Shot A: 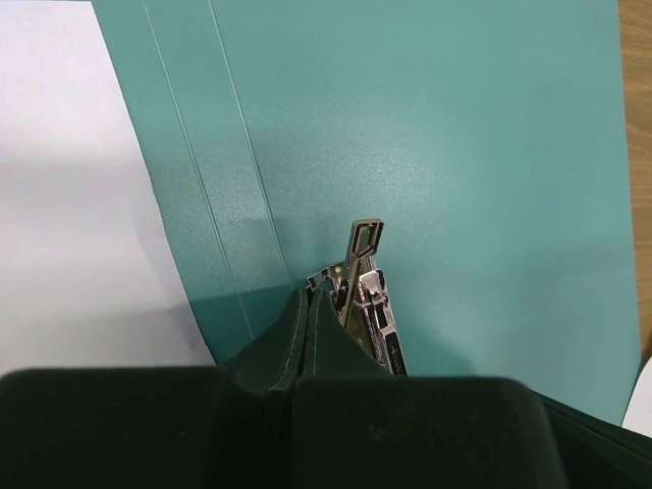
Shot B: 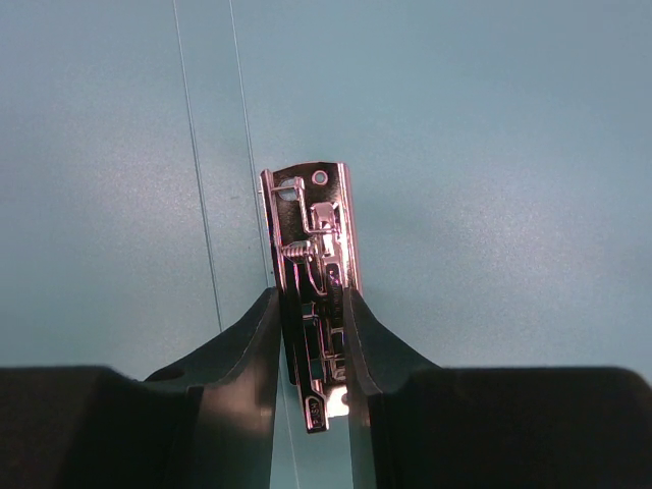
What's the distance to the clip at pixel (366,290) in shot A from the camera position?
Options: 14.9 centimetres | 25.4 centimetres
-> 14.9 centimetres
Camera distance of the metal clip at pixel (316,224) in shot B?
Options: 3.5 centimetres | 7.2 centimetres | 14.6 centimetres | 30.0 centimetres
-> 14.6 centimetres
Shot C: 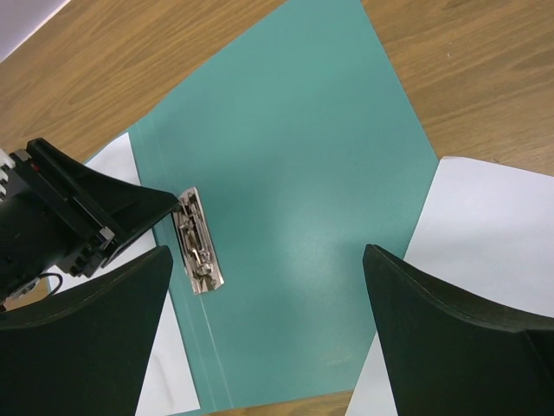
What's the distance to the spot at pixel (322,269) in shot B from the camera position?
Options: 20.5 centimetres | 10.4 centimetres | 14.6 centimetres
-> 14.6 centimetres
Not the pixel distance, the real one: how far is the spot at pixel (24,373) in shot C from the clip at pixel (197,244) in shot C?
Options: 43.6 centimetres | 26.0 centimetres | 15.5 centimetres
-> 26.0 centimetres
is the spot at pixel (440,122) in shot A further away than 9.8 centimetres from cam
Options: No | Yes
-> Yes
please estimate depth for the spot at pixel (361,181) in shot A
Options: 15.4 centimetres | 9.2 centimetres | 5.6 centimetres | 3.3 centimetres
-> 15.4 centimetres
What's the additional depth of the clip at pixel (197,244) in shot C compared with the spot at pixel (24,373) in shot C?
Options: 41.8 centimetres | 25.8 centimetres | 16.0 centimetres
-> 25.8 centimetres
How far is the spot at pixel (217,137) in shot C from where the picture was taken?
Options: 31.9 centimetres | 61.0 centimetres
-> 31.9 centimetres
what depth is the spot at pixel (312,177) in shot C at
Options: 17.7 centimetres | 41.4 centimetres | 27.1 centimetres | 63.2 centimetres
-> 27.1 centimetres
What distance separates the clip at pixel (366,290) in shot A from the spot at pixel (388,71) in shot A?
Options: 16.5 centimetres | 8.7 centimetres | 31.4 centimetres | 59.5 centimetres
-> 8.7 centimetres
